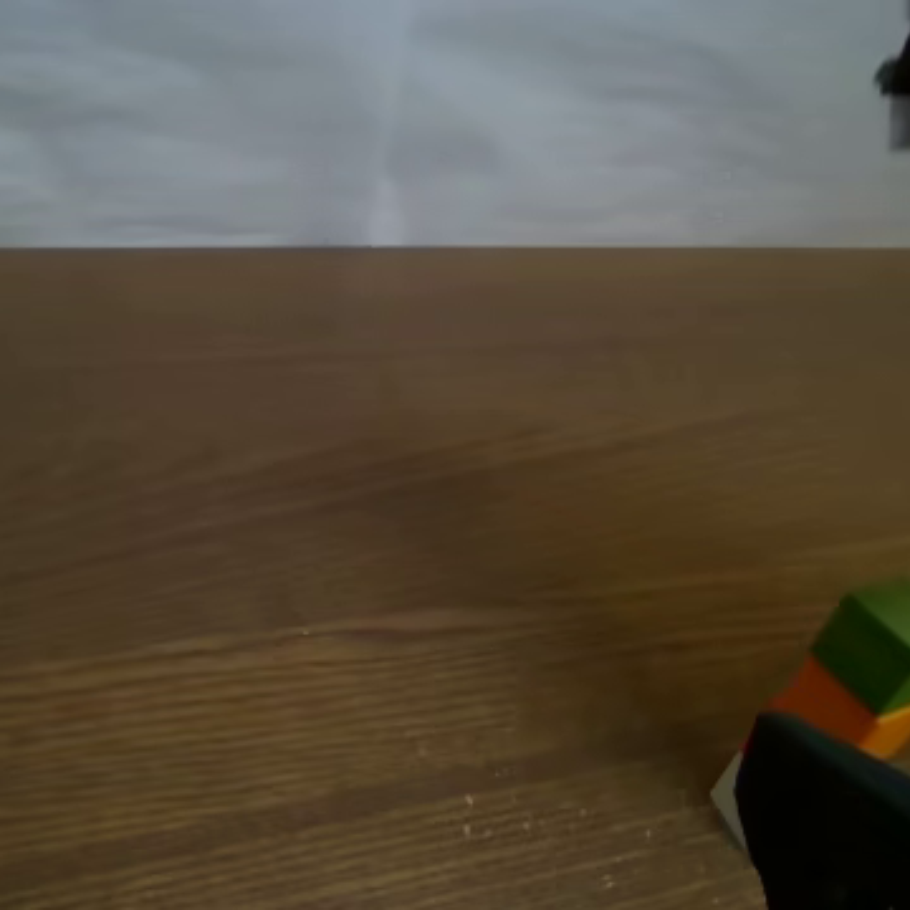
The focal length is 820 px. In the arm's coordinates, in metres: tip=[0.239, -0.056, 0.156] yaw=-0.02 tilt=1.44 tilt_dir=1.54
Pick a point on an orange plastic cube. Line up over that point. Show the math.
Orange plastic cube: pixel (817, 698)
Where the gripper would land: below the image
Gap right in the image ≈ 0.157 m
Gap up in the image ≈ 0.118 m
Image right, in the arm's axes = (cos(yaw), sin(yaw)) = (cos(-0.02), sin(-0.02)) = (1.000, -0.020)
Image up, in the arm's axes = (-sin(yaw), cos(yaw)) = (0.020, 1.000)
Move = gap right · image right + gap up · image up = 0.157 · (1.000, -0.020) + 0.118 · (0.020, 1.000) = (0.159, 0.115) m
Goal = tip + move = (0.239, -0.056) + (0.159, 0.115) = (0.398, 0.059) m
Length of the move = √(0.159² + 0.115²) = 0.196 m
Lined up before moving (within 0.02 m)? 0.196 ≥ 0.02, so no
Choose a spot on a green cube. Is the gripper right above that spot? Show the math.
Green cube: pixel (896, 645)
Where the gripper would land: below the image
Gap right in the image ≈ 0.159 m
Gap up in the image ≈ 0.108 m
Image right, in the arm's axes = (cos(yaw), sin(yaw)) = (cos(-0.02), sin(-0.02)) = (1.000, -0.020)
Image up, in the arm's axes = (-sin(yaw), cos(yaw)) = (0.020, 1.000)
Move = gap right · image right + gap up · image up = 0.159 · (1.000, -0.020) + 0.108 · (0.020, 1.000) = (0.161, 0.105) m
Goal = tip + move = (0.239, -0.056) + (0.161, 0.105) = (0.400, 0.049) m
Length of the move = √(0.161² + 0.105²) = 0.192 m
Lined up (within 0.02 m)? 0.192 ≥ 0.02, so no
